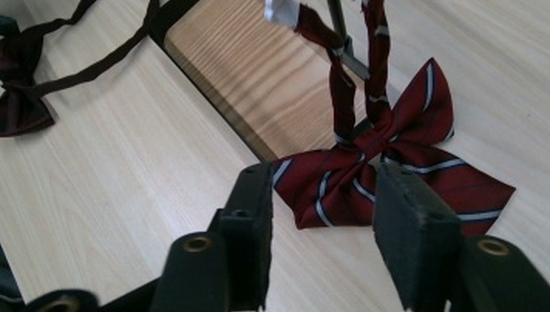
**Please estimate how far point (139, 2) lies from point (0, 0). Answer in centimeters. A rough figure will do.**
19 cm

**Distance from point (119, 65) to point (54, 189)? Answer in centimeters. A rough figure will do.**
13 cm

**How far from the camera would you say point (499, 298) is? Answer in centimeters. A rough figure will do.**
5 cm

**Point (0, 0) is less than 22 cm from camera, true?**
No

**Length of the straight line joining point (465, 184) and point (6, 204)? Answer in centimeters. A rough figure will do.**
39 cm

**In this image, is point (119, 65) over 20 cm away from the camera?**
Yes

